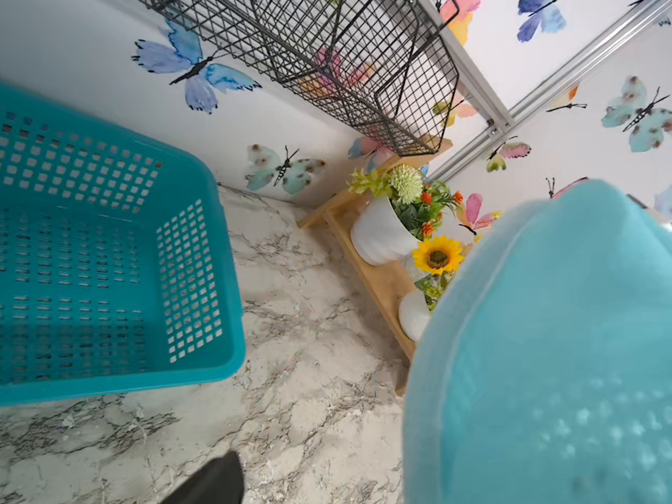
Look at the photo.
1. what is distance of pixel (166, 261) to the camera
a: 24.5 cm b: 48.5 cm
b
2. Which would the camera see as farther away: pixel (220, 93) or pixel (7, 486)?
a: pixel (7, 486) b: pixel (220, 93)
b
3. Which of these two is further from the camera: pixel (194, 433), pixel (143, 254)?
a: pixel (143, 254) b: pixel (194, 433)
a
4. what is distance of pixel (182, 122) to the camera
a: 86.5 cm b: 55.2 cm
b
